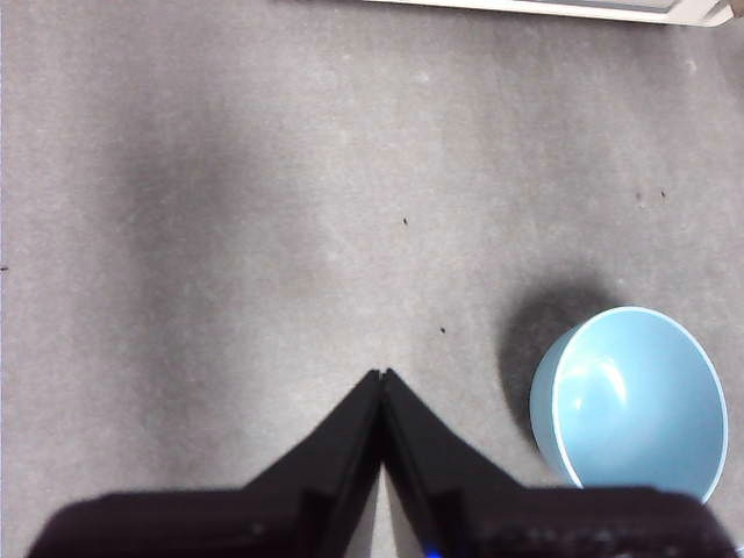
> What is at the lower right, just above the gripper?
It is a light blue bowl or cup.
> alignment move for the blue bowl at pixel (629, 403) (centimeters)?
Right 16.3 cm and down 12.6 cm.
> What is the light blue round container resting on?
The light blue container is resting on the grey surface.
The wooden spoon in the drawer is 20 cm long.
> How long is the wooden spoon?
The wooden spoon is 20 cm long.
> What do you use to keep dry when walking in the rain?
An umbrella or raincoat
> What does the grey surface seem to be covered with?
Fabric or felt-like material
